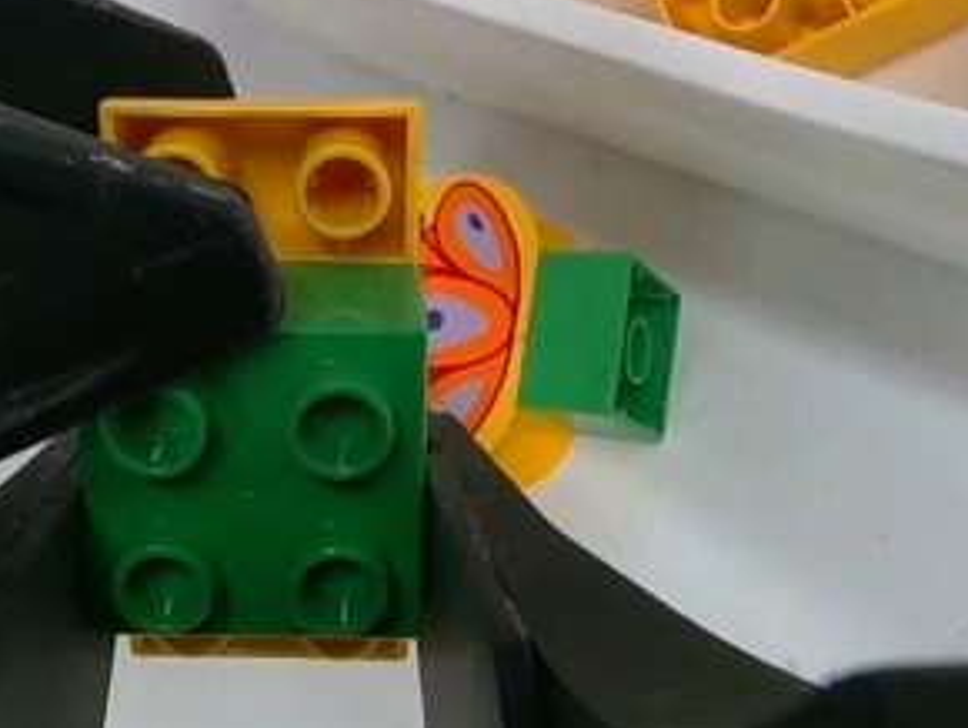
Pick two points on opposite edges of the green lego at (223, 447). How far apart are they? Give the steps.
Real span ≈ 3.1 cm
Opposite edges: (81, 445), (422, 450)
Apparent span = √((422 - 81)² + (450 - 445)²) = 341 px
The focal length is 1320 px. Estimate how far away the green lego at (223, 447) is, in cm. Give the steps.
Depth = focal length · real span / apparent span = 1320 · 3.1 / 341 = 12.0 cm
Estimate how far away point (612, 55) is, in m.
0.190
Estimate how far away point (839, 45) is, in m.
0.244
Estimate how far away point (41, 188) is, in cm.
9.9
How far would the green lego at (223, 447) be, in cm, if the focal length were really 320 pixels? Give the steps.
Depth = focal length · real span / apparent span = 320 · 3.1 / 341 = 2.9 cm
